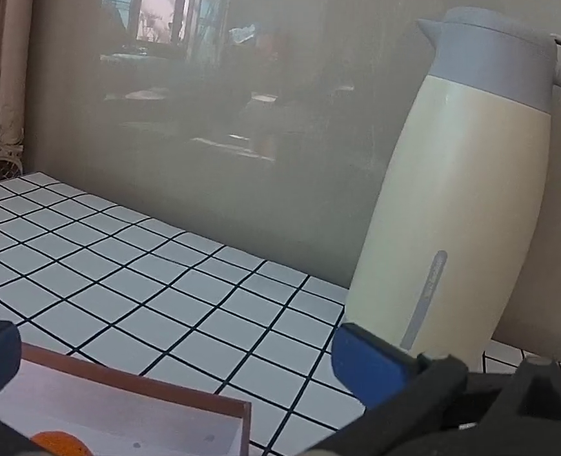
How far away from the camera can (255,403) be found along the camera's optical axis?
0.293 m

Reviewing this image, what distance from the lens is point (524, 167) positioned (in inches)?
11.99

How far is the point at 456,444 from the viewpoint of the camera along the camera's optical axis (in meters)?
0.064

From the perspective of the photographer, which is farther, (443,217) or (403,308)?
(403,308)

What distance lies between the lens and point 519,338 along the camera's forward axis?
45.0 centimetres

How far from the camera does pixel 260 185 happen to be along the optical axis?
509mm

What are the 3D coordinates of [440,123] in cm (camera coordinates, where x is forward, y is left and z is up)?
(31.6, -11.3, 6.9)

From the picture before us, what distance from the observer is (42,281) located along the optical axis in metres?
0.350

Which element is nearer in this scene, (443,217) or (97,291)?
(443,217)

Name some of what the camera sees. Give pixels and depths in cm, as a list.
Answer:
- cream jug (467, 199): 31.1 cm

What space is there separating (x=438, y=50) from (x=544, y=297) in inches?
10.57

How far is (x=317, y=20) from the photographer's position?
445 mm

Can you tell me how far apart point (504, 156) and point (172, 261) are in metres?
0.299

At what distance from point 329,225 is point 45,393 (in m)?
0.335

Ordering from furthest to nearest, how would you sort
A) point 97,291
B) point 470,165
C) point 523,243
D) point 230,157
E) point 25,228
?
1. point 230,157
2. point 25,228
3. point 97,291
4. point 523,243
5. point 470,165

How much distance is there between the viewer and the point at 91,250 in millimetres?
419

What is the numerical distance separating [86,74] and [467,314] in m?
0.502

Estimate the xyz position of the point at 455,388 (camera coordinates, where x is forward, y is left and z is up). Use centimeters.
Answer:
(8.3, -3.4, -2.9)
